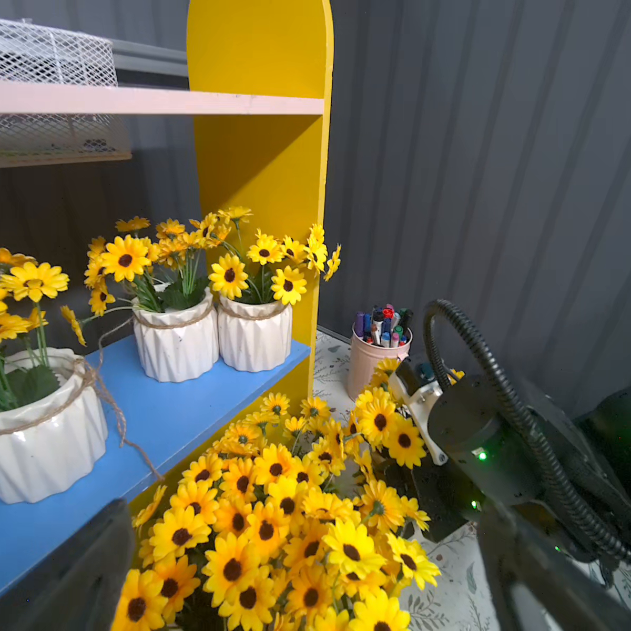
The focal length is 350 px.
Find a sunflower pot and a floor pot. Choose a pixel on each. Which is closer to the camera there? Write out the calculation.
Sunflower pot: pixel (28, 463), depth: about 25.6 cm
Floor pot: pixel (175, 336), depth: about 37.0 cm
Depths: 25.6 < 37.0
Closer: sunflower pot
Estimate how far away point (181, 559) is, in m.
0.234
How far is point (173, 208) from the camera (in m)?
0.618
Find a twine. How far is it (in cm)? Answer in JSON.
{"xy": [284, 305], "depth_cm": 40.5}
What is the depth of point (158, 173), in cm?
57.7
